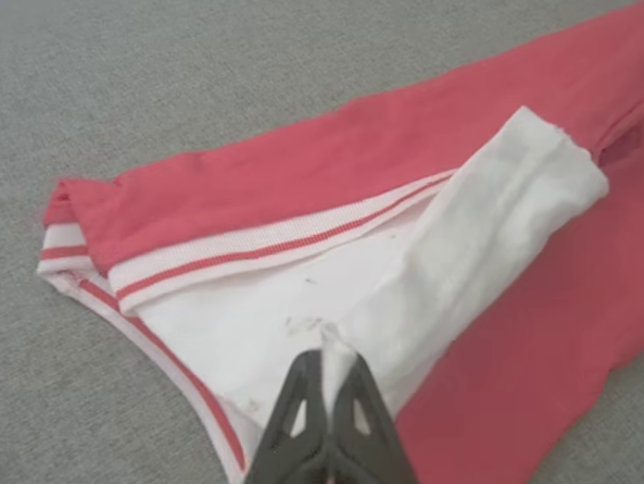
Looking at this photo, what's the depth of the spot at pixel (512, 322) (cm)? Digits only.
18.3

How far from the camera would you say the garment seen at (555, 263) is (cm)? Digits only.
20.0

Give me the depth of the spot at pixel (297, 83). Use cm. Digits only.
26.2

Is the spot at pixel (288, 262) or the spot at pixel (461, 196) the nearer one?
spot at pixel (461, 196)

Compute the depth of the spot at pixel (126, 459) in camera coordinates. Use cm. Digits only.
15.3

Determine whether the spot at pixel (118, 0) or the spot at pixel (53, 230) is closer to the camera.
spot at pixel (53, 230)

